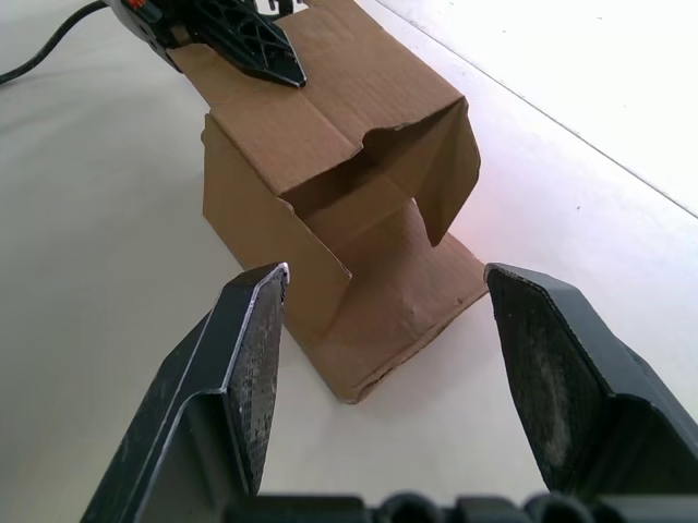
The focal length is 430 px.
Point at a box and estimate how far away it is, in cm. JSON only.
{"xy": [372, 182], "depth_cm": 25.0}
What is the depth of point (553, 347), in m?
0.07
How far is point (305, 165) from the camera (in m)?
0.17
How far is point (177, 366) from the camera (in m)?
0.06
